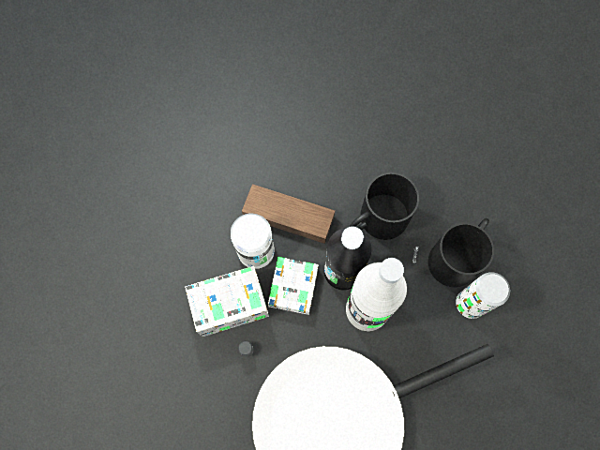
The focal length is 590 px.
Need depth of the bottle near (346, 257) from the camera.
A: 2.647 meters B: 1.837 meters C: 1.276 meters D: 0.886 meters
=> D
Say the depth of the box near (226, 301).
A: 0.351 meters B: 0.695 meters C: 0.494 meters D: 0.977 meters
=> D
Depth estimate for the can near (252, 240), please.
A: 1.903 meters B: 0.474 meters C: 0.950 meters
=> C
